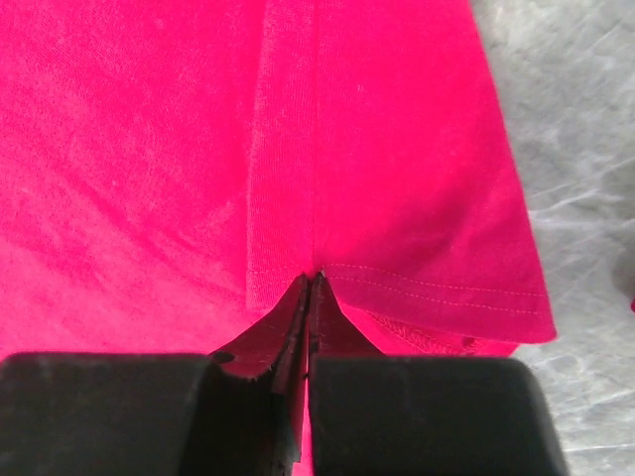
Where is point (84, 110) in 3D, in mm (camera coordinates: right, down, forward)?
(-78, -41, 126)

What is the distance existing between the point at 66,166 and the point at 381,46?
116 mm

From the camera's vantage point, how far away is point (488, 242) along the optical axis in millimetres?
146

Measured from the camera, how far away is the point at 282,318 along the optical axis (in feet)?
0.330

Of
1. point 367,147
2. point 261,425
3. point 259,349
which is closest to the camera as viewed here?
point 261,425

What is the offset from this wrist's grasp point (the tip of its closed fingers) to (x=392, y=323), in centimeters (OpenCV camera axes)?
(3.4, 1.9, 1.9)

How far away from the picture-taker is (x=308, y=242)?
0.154m

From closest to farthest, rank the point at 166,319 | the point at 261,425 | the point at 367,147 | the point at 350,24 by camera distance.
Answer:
the point at 261,425, the point at 350,24, the point at 367,147, the point at 166,319

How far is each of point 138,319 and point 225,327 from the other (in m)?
0.042

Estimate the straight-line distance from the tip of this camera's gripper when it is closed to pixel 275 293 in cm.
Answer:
2.4

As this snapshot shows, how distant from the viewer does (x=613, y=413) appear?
205mm

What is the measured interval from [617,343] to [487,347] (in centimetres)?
5.9

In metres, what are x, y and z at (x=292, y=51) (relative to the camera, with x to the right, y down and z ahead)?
(-0.010, -0.054, 0.113)

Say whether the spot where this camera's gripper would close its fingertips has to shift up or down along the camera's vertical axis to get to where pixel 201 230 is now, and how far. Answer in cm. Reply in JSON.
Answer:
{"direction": "up", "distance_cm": 2.1}

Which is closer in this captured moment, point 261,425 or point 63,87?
point 261,425

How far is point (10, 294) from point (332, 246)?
153 mm

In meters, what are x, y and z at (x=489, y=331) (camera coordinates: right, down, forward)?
(0.069, 0.040, 0.162)

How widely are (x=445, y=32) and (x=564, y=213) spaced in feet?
0.249

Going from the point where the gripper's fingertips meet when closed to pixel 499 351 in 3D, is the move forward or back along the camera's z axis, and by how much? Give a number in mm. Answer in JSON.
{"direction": "forward", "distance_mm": 25}

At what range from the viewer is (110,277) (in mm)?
170

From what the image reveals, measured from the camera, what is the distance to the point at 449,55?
108 millimetres

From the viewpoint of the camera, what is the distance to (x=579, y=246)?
143 millimetres

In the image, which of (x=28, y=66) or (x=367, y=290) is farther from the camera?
(x=367, y=290)

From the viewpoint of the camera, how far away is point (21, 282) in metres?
0.174

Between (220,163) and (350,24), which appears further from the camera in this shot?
(220,163)

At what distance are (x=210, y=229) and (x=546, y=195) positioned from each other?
121 millimetres

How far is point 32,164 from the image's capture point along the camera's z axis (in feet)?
0.454
